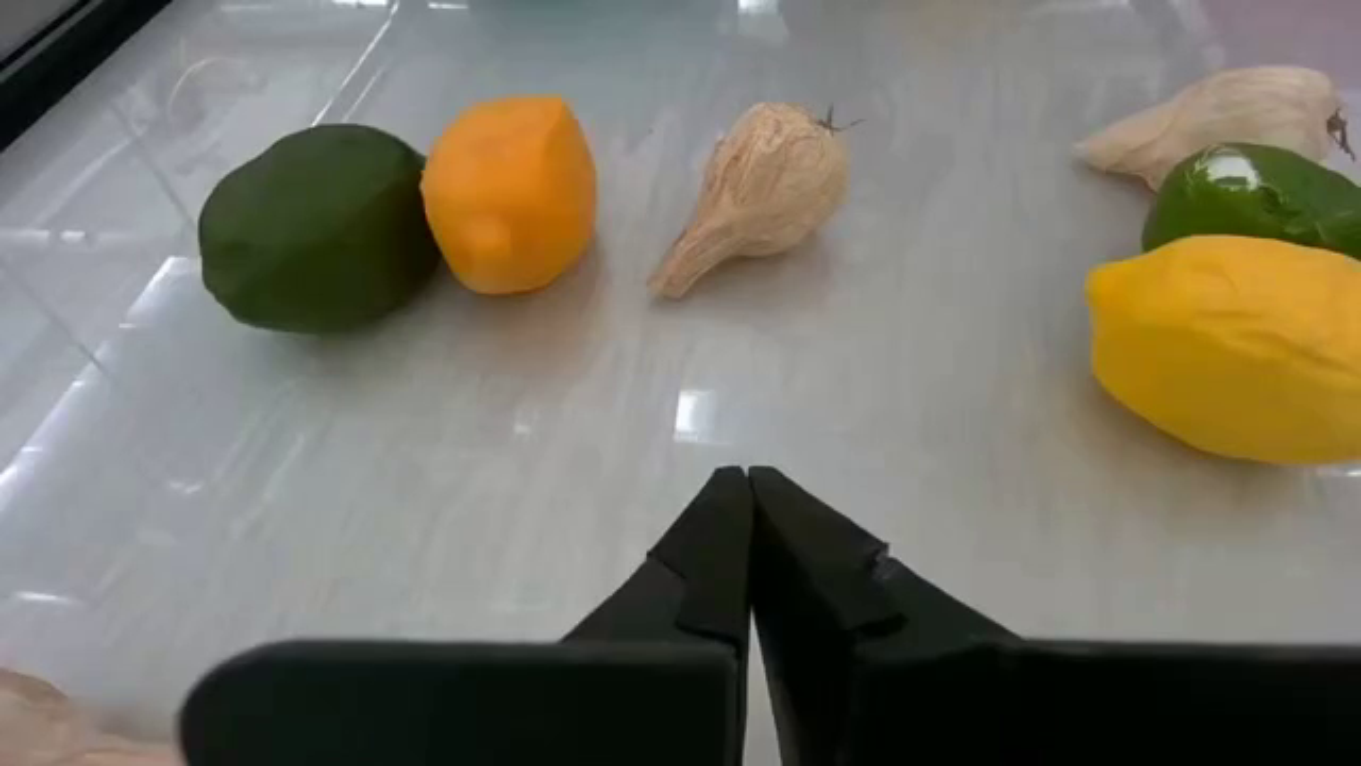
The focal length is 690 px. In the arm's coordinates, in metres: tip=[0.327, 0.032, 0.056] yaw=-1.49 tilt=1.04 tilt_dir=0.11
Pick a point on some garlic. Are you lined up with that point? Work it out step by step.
Garlic: pixel (773, 192)
Spot straight below the gripper: (744, 648)
Error right in the picture ≈ 0.015 m
Error up in the picture ≈ 0.121 m
Picture right, in the arm's axes = (cos(yaw), sin(yaw)) = (cos(-1.49), sin(-1.49)) = (0.081, -0.997)
Picture up, in the arm's axes = (-sin(yaw), cos(yaw)) = (0.997, 0.081)
Move = error right × picture right + error up × picture up = 0.015 × (0.081, -0.997) + 0.121 × (0.997, 0.081) = (0.122, -0.005) m
Goal = tip + move = (0.327, 0.032) + (0.122, -0.005) = (0.449, 0.027) m
Length of the move = √(0.122² + (-0.005)²) = 0.122 m
Lined up (within 0.02 m)? 0.122 ≥ 0.02, so no
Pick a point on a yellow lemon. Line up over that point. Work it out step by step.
Yellow lemon: pixel (1225, 311)
Spot straight below the gripper: (744, 648)
Error right in the picture ≈ 0.111 m
Error up in the picture ≈ 0.056 m
Picture right, in the arm's axes = (cos(yaw), sin(yaw)) = (cos(-1.49), sin(-1.49)) = (0.081, -0.997)
Picture up, in the arm's axes = (-sin(yaw), cos(yaw)) = (0.997, 0.081)
Move = error right × picture right + error up × picture up = 0.111 × (0.081, -0.997) + 0.056 × (0.997, 0.081) = (0.065, -0.106) m
Goal = tip + move = (0.327, 0.032) + (0.065, -0.106) = (0.392, -0.074) m
Length of the move = √(0.065² + (-0.106)²) = 0.124 m
Lined up already (within 0.02 m)? 0.124 ≥ 0.02, so no
